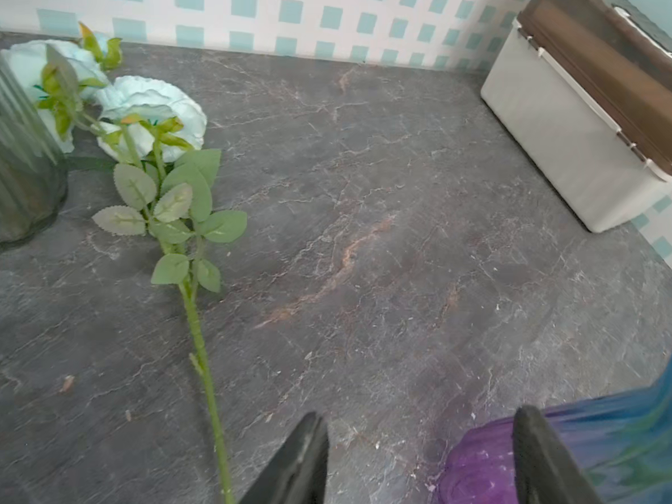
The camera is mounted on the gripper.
From the camera, how far is the point at <261, 492>? Tell me briefly. 7.6 cm.
Is the gap between the camera and the point at <423, 375> smaller than 19 cm? True or false? False
Depth reading at the point at <275, 132>? Tell me briefly. Somewhere near 43.9 cm.
